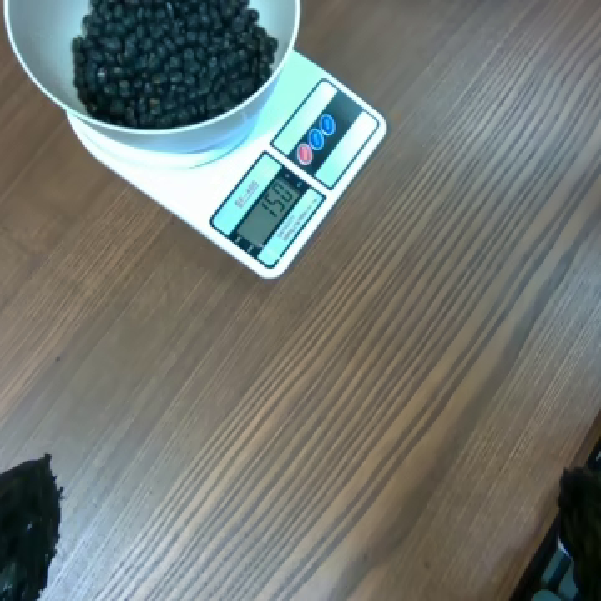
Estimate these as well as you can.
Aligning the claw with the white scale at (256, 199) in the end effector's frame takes 4.6 cm to the left and 3.0 cm down.
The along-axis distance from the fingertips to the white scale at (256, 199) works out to 30.2 cm.
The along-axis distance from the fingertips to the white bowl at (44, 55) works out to 28.4 cm.
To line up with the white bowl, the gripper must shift left.
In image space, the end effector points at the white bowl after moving up.
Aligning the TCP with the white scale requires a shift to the left.
